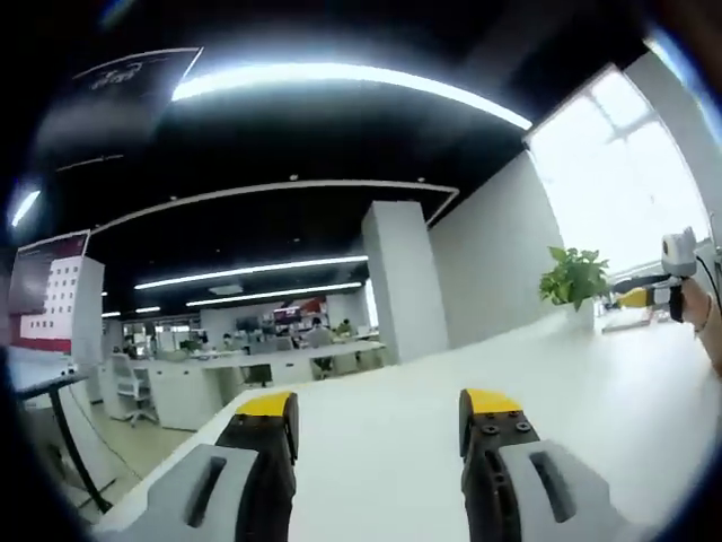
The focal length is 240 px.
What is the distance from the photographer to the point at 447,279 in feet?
11.161

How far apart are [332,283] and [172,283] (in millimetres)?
3468

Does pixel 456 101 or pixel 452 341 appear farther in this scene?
pixel 452 341

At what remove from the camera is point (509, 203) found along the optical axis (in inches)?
84.75

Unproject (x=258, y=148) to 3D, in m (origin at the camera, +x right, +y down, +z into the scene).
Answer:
(-1.016, -1.213, 1.725)

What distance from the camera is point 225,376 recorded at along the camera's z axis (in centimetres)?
227.0

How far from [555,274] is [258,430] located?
1022mm

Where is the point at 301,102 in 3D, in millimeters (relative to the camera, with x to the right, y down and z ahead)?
(-537, -1387, 1383)

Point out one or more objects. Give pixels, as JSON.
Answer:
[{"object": "white table", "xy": [586, 396]}]

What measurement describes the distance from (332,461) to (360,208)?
9.792ft

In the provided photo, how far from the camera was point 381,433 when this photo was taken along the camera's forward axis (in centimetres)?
38.9

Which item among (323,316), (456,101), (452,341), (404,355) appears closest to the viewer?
(456,101)

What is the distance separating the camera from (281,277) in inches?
174.60

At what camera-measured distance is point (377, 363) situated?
3365 millimetres

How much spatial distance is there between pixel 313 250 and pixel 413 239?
1.860 meters

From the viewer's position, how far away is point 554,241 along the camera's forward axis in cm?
169.8

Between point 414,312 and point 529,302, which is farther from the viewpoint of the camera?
point 414,312

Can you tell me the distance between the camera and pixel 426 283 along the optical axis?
2764 millimetres
